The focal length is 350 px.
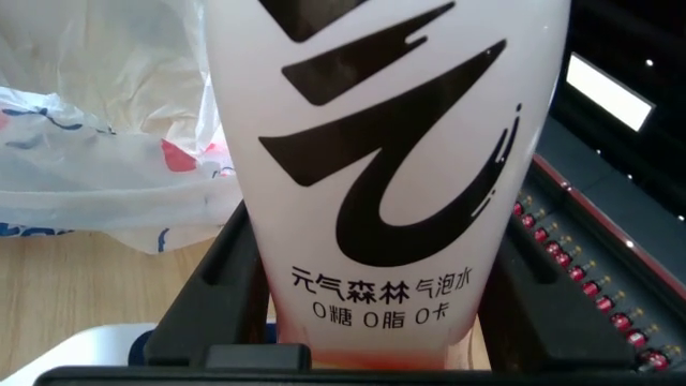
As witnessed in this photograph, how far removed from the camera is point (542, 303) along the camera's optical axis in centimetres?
7.3

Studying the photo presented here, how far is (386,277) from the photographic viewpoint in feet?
0.233

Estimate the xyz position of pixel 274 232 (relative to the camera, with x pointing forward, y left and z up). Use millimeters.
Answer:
(72, 14, -8)

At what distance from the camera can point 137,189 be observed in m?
0.161

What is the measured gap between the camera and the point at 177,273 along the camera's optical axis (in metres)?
0.240

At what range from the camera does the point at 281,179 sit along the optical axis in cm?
6.4

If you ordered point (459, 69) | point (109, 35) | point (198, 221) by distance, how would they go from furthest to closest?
point (109, 35) → point (198, 221) → point (459, 69)

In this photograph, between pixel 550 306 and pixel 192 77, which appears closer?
pixel 550 306

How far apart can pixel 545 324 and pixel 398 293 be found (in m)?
0.029

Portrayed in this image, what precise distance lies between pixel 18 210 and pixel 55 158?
0.028m

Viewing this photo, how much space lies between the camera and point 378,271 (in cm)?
7.0

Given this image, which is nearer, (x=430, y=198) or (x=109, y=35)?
(x=430, y=198)

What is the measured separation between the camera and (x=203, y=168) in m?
0.199

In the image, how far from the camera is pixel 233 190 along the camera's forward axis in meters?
0.217

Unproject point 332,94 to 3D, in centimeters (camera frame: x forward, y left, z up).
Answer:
(5.4, 0.1, 1.5)

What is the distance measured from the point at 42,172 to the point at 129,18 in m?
0.209

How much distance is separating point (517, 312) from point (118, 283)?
206 mm

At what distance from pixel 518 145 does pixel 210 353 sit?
6.6cm

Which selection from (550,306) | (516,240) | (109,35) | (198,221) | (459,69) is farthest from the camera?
(109,35)

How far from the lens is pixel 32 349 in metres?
0.145

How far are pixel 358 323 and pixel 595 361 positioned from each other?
0.146 feet

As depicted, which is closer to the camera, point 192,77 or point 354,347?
point 354,347

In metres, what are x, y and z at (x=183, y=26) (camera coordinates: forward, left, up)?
(0.298, 0.135, 0.144)
